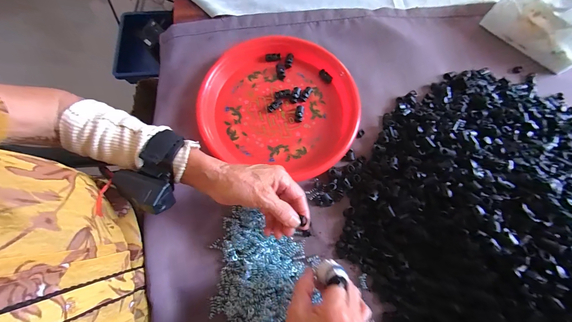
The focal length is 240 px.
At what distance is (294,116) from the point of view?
40.8 cm

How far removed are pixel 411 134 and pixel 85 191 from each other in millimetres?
425

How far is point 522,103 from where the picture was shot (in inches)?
15.90

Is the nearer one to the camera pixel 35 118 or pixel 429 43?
pixel 35 118

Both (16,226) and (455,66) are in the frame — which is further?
(455,66)

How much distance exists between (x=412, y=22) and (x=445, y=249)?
41.4cm

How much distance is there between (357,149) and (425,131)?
100 millimetres

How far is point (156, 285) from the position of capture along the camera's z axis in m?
0.326

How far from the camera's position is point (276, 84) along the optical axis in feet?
1.406

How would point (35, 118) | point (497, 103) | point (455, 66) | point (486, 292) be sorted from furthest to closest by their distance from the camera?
point (455, 66) > point (497, 103) > point (486, 292) > point (35, 118)

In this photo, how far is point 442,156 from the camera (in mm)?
336

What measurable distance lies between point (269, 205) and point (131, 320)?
0.184 meters

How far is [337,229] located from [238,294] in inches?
6.48

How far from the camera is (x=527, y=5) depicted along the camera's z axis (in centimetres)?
42.8

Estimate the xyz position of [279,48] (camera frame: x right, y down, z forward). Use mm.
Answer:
(-11, -203, 438)

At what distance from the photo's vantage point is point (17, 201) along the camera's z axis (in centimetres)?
18.8

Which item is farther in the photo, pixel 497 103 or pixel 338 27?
pixel 338 27

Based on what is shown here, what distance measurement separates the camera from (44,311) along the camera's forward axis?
18.1cm

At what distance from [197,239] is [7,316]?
0.200 metres

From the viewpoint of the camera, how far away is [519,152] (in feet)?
1.108

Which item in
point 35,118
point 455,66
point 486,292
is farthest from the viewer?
point 455,66

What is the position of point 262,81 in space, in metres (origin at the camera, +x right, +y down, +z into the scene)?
(-0.041, -0.141, 0.432)

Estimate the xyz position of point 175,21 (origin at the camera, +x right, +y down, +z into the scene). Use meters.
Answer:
(-0.213, -0.268, 0.470)
